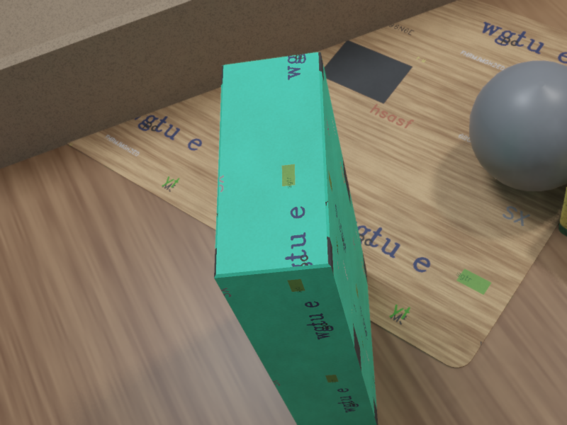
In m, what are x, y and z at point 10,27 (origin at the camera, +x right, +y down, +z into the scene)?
(-0.194, -0.132, 0.578)

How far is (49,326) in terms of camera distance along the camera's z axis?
44.7 cm

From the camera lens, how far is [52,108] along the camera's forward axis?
19.14 inches

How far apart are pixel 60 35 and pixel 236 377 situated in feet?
0.949

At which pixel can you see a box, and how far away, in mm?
(293,240), 248 mm

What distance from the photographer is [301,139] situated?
26.7cm

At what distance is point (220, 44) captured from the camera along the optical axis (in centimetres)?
48.5

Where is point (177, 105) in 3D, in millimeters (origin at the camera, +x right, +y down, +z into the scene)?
(-67, -68, 513)

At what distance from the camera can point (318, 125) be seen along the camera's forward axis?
0.269m

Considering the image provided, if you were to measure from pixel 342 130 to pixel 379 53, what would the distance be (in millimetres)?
62

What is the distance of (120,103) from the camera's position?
1.640 feet

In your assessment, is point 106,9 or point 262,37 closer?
point 262,37

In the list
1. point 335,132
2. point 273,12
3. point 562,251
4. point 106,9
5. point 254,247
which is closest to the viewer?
point 254,247

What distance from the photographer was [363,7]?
1.628 ft

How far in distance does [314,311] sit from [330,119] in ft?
0.243

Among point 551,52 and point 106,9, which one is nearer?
point 551,52

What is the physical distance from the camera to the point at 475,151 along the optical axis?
1.365ft
